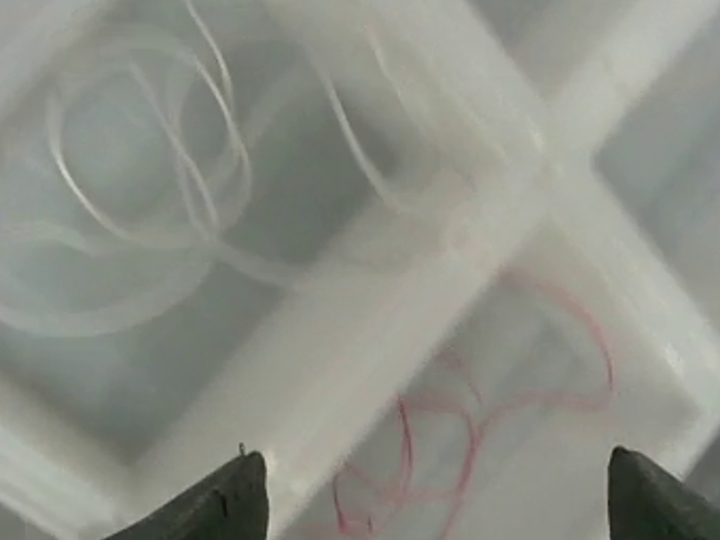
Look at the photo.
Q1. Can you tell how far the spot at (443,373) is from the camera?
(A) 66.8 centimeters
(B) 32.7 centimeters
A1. (B) 32.7 centimeters

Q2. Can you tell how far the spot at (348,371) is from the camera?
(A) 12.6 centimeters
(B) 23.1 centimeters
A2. (B) 23.1 centimeters

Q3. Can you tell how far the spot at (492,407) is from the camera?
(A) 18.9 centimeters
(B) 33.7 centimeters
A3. (B) 33.7 centimeters

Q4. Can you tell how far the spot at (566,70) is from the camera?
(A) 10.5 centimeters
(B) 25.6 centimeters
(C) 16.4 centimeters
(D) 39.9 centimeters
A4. (B) 25.6 centimeters

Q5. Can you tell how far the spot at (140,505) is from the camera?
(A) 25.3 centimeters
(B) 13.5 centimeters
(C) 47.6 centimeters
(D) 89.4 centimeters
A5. (A) 25.3 centimeters

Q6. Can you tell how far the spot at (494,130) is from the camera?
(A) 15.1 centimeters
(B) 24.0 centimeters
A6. (B) 24.0 centimeters

